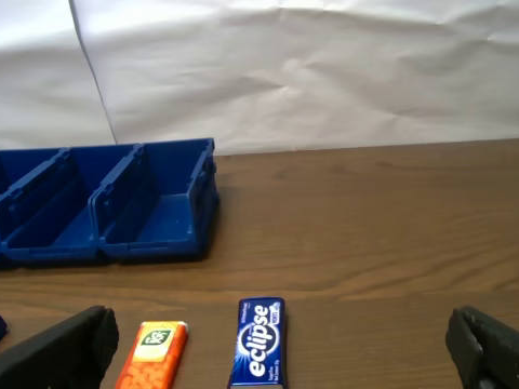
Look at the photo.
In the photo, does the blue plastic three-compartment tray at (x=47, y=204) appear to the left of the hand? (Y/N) Y
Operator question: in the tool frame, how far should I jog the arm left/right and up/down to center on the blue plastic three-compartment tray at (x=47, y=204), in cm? The gripper should go 28.8 centimeters to the left and 13.0 centimeters down.
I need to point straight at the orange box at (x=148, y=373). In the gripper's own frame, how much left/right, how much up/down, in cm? The sideways and vertical offset from the gripper's axis to the orange box at (x=148, y=373) is 10.1 centimeters to the left and 15.6 centimeters down.
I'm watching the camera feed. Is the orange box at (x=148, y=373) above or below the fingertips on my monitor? The orange box at (x=148, y=373) appears below the fingertips in the photo.
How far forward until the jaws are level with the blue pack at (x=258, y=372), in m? About 0.083 meters, forward only.
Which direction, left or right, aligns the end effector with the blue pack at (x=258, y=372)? Left, no doubt.
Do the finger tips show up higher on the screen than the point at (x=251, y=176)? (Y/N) N.
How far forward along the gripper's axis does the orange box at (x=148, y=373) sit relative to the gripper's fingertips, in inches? 3.4 inches in the pointing direction.
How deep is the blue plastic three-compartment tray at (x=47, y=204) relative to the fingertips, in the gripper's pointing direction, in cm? 28.2 centimeters forward.
